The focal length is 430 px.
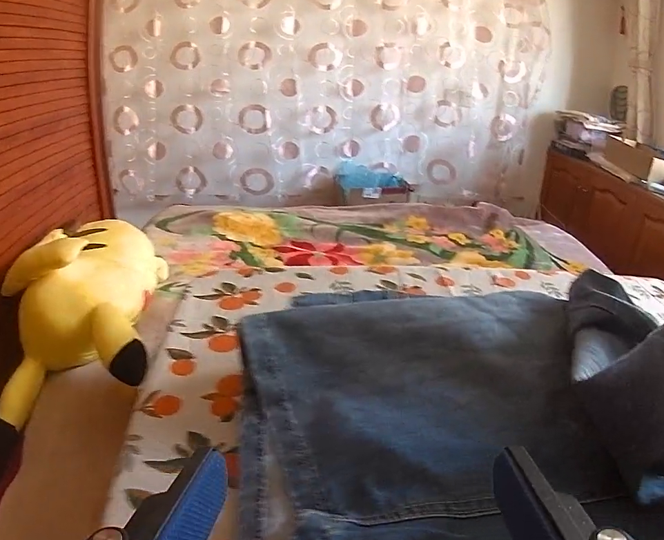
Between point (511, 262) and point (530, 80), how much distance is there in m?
1.329

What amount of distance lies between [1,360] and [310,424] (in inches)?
25.26

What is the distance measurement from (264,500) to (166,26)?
6.671ft

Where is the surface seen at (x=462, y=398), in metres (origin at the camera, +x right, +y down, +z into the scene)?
(0.076, 0.073, 0.232)

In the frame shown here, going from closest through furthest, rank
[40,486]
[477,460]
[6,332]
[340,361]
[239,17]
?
[477,460] < [340,361] < [40,486] < [6,332] < [239,17]

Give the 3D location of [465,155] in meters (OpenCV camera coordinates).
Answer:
(0.656, -0.599, 2.039)

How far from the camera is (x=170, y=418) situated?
25.0 centimetres

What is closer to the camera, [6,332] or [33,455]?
[33,455]

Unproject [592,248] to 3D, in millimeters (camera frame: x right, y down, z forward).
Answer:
(1219, -148, 1759)

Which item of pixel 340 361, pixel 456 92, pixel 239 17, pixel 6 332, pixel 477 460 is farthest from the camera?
pixel 456 92

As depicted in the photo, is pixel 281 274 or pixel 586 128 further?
pixel 586 128

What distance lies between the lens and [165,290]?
2.597 ft

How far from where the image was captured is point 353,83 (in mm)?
1873

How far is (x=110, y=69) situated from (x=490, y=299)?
2040 mm

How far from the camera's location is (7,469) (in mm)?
426

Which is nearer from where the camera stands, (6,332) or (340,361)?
(340,361)

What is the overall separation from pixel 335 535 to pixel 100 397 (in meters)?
0.506

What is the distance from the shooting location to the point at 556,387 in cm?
23.6

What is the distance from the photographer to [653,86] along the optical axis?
159.7 cm

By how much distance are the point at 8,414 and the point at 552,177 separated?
238.3cm

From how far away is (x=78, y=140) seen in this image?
0.889 metres

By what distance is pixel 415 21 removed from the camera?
5.760 ft

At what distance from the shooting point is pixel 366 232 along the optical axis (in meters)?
1.249
